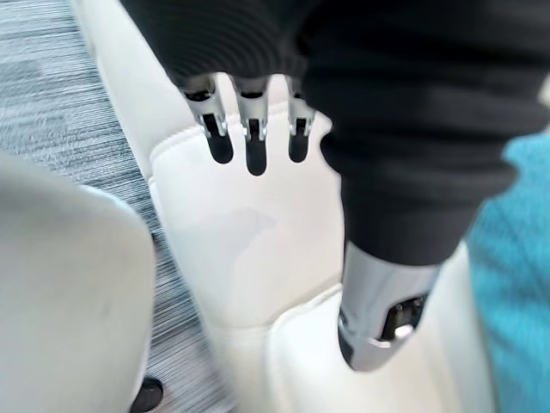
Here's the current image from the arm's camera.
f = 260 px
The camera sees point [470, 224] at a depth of 63 millimetres.
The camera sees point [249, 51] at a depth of 63 millimetres.
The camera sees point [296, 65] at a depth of 63 millimetres.
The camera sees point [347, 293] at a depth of 79 millimetres.
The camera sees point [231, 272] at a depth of 260 millimetres.
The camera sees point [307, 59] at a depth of 59 millimetres.
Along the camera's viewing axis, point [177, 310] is 575 millimetres out.
